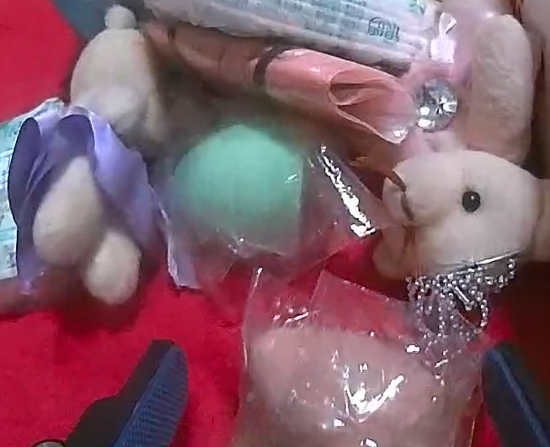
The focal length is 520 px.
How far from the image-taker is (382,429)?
104mm

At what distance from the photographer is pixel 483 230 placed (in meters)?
0.116

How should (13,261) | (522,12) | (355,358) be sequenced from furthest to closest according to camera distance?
(13,261) → (522,12) → (355,358)

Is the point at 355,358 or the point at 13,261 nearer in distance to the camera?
the point at 355,358

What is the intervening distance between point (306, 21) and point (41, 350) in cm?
13.8

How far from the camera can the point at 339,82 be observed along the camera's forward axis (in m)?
0.121

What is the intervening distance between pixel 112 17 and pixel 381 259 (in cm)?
12.5

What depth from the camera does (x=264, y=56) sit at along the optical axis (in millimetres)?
130

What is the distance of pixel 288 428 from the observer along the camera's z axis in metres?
0.107

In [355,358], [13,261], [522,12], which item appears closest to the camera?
[355,358]

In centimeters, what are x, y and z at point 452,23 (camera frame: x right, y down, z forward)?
(5.0, -5.8, 13.7)

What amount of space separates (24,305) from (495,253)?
15.7cm

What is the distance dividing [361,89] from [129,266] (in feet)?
0.264

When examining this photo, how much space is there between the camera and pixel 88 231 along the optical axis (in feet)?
0.438

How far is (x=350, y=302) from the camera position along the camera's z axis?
4.95 inches

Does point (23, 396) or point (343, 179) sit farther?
point (23, 396)

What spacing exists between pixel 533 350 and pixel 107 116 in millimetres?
136

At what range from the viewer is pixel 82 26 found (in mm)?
183

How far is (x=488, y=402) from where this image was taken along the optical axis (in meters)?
0.103

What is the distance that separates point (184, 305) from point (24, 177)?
6.0cm

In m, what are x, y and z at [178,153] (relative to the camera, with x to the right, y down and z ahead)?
(-0.030, -0.021, 0.157)

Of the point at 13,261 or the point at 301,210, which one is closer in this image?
the point at 301,210

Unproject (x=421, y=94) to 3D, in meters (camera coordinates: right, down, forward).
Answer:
(0.040, -0.036, 0.138)
